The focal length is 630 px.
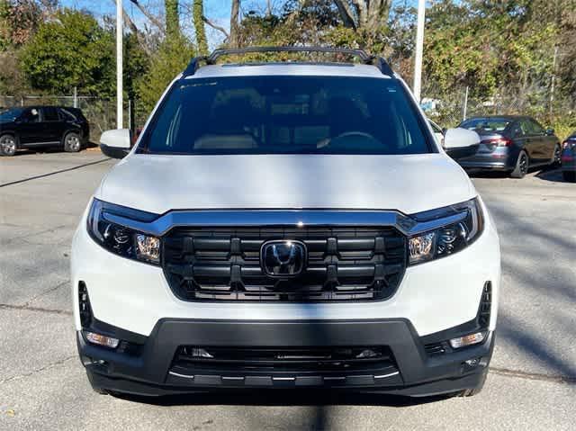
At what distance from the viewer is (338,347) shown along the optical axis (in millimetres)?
2676

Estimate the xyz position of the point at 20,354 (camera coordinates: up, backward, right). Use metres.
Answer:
(-0.92, -4.17, -1.77)

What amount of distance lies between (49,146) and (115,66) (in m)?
6.25

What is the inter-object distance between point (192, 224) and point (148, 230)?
0.21 m

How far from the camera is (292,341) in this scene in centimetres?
265

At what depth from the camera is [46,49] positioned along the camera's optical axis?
25.5 m

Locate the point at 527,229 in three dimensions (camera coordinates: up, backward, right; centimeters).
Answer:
(-20, -879, 334)

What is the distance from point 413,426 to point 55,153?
22207 mm

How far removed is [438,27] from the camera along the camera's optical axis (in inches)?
1083

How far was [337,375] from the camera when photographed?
273cm

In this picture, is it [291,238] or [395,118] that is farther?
[395,118]

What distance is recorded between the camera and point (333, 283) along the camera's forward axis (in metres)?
2.75

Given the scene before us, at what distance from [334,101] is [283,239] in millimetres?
1820

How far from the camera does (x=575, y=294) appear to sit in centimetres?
564

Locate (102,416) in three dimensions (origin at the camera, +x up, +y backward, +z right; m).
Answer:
(-1.05, -3.30, -0.97)

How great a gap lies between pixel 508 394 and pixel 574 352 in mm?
951

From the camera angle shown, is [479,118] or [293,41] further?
[293,41]

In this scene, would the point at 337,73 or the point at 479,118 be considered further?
the point at 479,118

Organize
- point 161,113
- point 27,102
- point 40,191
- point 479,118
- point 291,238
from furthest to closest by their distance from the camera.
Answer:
point 27,102
point 479,118
point 40,191
point 161,113
point 291,238

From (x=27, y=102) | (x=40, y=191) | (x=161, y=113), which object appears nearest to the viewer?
(x=161, y=113)

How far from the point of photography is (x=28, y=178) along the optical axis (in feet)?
48.7

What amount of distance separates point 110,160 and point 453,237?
63.7 feet

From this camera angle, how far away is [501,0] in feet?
82.9
